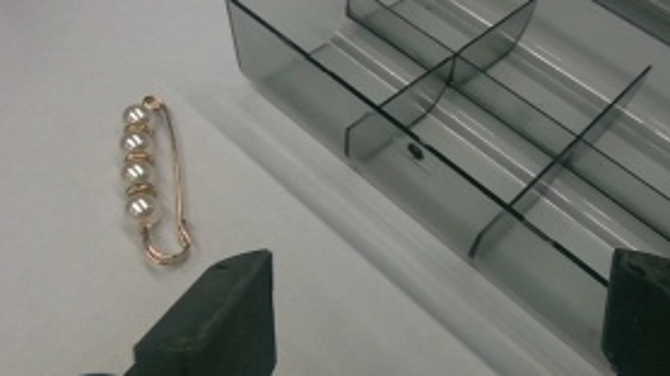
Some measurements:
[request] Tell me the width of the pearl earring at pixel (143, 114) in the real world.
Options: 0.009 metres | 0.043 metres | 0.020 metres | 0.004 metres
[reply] 0.020 metres
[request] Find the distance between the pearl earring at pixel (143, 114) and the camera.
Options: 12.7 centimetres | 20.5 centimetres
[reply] 20.5 centimetres
